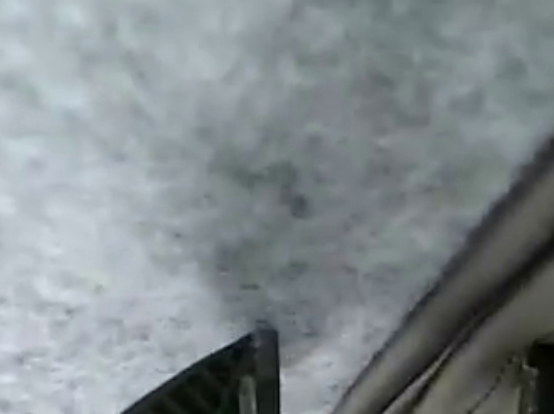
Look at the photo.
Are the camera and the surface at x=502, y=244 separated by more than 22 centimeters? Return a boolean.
false
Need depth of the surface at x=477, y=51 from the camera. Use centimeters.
7.4
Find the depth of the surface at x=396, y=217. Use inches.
3.8
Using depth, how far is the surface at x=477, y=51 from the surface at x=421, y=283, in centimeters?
4.5
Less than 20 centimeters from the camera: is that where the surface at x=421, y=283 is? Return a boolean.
true
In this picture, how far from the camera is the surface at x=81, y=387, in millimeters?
132
